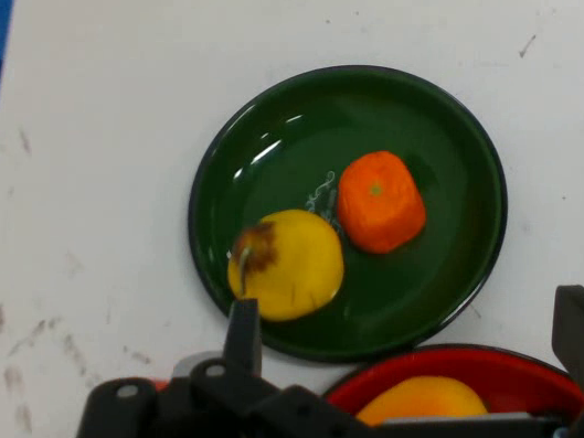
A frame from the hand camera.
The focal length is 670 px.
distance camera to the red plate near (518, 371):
15.6 inches
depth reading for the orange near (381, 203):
17.4 inches
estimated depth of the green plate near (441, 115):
19.5 inches
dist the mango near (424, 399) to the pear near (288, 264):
4.5 inches
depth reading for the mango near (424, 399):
15.1 inches
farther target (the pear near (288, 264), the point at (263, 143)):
The point at (263, 143)
